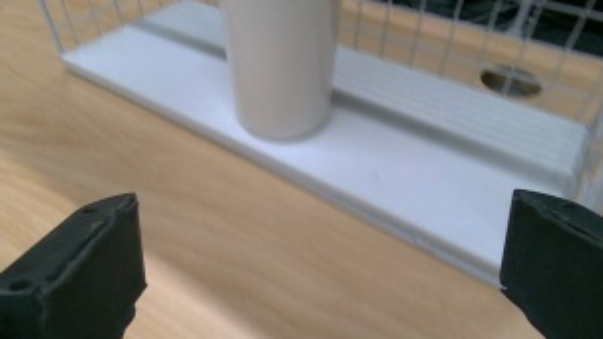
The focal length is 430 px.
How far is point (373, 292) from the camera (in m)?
0.225
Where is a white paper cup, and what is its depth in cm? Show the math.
Position in the image: (273, 80)
Opposite edges: (227, 40), (335, 40)
Size in pixels = 335 - 227 = 108 px
Physical size ≈ 6.1 cm
Depth = focal length · physical size / size in pixels = 430 · 6.1 / 108 = 24.3 cm
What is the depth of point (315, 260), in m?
0.239
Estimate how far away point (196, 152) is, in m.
0.304
